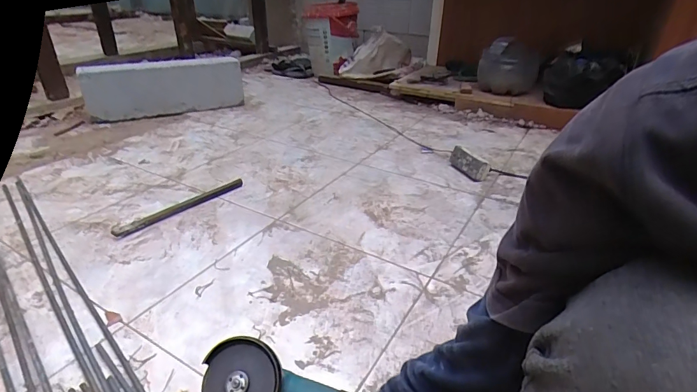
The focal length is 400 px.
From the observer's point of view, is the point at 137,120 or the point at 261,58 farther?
the point at 261,58

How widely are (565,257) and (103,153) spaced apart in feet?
4.892

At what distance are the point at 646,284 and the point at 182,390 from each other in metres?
0.611

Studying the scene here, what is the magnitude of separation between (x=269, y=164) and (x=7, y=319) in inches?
29.59

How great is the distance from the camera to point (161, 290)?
774 millimetres

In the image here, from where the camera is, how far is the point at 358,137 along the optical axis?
1.491 m

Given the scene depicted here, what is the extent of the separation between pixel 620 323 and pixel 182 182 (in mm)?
1184

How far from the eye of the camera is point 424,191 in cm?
114.3

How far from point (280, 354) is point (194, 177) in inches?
28.68

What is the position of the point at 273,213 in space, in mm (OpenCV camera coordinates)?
(-192, 45, 1034)

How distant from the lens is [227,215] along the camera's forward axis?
102.2cm

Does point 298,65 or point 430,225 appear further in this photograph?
point 298,65

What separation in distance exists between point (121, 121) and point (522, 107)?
5.348ft

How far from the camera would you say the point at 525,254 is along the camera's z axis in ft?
0.811

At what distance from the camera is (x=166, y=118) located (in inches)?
66.08

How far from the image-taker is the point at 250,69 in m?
2.552

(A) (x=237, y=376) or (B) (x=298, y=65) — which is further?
(B) (x=298, y=65)

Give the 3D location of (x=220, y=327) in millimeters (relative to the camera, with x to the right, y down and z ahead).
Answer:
(-219, 225, 693)

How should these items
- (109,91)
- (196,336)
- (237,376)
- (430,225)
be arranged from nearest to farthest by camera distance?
1. (237,376)
2. (196,336)
3. (430,225)
4. (109,91)

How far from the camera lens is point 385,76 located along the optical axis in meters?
1.991

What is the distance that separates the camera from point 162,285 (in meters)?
0.786

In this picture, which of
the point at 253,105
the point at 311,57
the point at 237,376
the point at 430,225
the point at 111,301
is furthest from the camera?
the point at 311,57

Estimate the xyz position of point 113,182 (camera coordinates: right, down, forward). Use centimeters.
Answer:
(-68.6, -4.0, 117.9)
